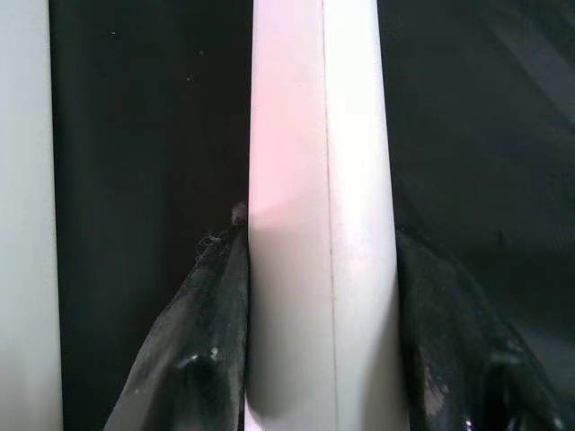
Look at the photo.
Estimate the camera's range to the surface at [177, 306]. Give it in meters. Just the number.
0.07

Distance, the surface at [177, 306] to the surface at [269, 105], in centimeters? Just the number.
5

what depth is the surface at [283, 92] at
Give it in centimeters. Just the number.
8

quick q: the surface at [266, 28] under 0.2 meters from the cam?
yes

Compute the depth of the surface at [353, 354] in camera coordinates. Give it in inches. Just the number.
3

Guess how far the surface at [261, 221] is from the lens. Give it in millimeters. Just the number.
82

